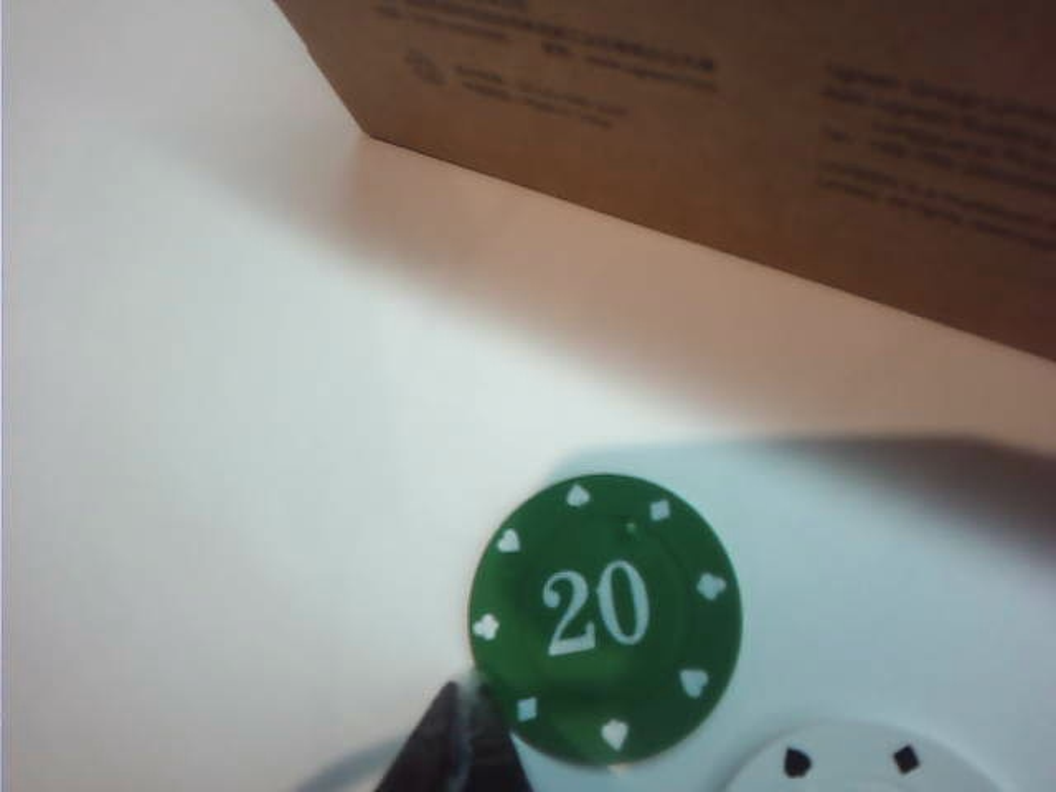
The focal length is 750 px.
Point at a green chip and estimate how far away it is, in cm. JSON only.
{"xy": [606, 598], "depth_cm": 10.6}
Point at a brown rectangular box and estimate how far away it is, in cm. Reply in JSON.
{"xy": [860, 147], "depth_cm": 8.4}
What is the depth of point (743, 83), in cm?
8.5
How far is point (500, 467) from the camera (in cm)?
11.9
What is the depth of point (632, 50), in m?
0.090
